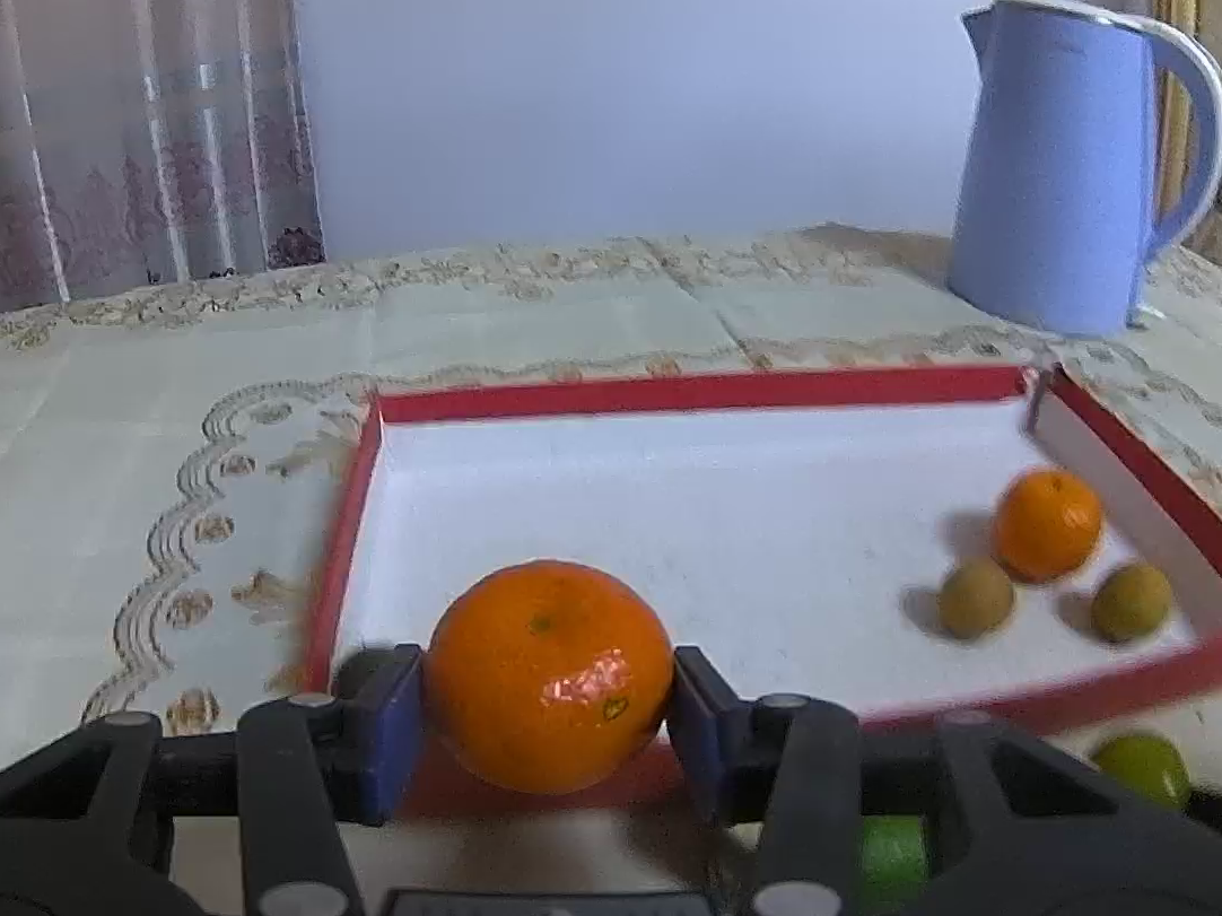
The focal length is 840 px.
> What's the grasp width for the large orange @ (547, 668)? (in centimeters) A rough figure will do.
4 cm
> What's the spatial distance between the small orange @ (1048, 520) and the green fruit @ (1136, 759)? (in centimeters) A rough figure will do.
11 cm
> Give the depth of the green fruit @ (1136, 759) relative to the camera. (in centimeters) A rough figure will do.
17 cm
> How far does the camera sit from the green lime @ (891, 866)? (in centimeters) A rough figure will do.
15 cm
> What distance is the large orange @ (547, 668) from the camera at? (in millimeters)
130 mm
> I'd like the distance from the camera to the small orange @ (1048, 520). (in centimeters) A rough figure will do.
26 cm
